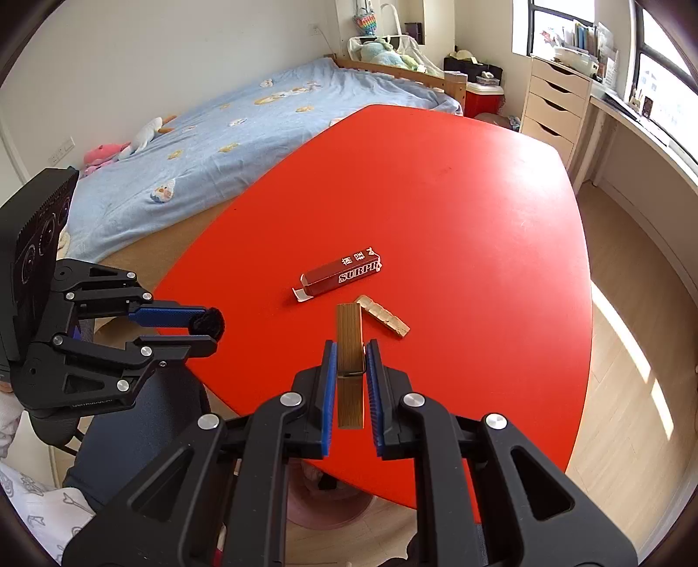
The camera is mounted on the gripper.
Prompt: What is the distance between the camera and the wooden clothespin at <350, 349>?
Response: The depth is 121 millimetres.

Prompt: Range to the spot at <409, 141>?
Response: The camera is 457 millimetres from the spot at <409, 141>.

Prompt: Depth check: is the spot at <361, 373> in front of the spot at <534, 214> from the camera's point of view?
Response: Yes

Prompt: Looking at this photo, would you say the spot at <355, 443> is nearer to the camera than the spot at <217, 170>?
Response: Yes

